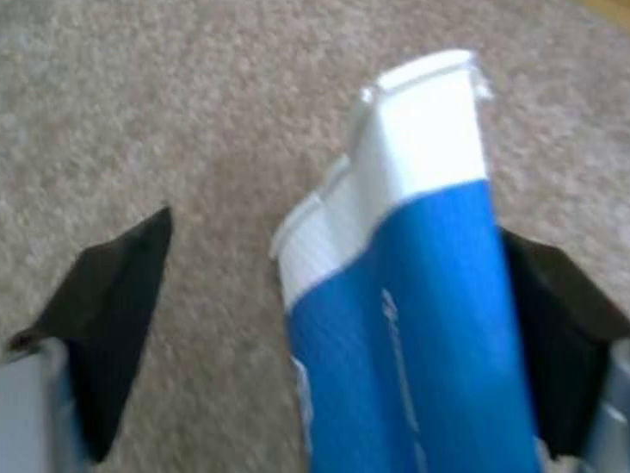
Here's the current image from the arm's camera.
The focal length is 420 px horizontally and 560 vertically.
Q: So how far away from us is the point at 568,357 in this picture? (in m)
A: approx. 0.090m
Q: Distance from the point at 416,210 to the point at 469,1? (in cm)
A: approx. 22.4cm
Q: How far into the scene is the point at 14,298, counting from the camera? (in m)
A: approx. 0.126m
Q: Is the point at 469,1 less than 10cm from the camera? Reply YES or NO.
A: NO
